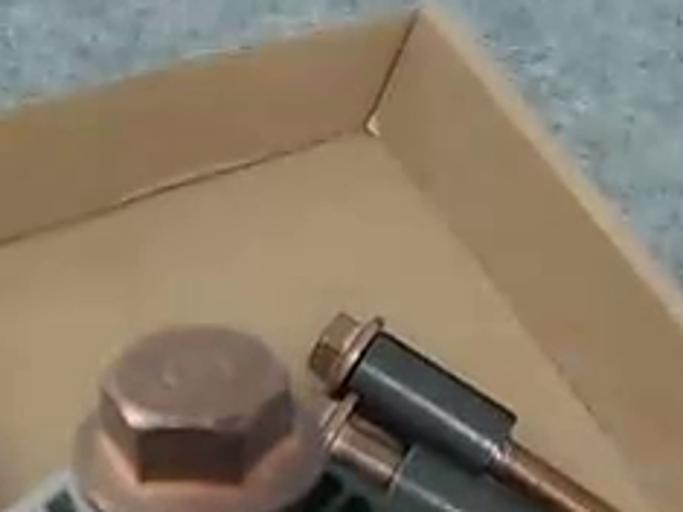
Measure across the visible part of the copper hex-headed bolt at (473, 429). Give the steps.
True size ≈ 1.5 cm
Edges: (454, 458), (494, 401)
Size in the image = sqrt((494 - 454)^2 + (458 - 401)^2) = 70 px
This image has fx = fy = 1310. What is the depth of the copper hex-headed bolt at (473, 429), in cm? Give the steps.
Depth = focal length * true size / size in the image = 1310 * 1.5 / 70 = 28.1 cm
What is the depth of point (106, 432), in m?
0.11
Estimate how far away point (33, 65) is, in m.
0.34
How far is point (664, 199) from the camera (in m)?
0.35
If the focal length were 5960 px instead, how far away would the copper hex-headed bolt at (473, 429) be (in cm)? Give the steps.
Depth = focal length * true size / size in the image = 5960 * 1.5 / 70 = 127.7 cm
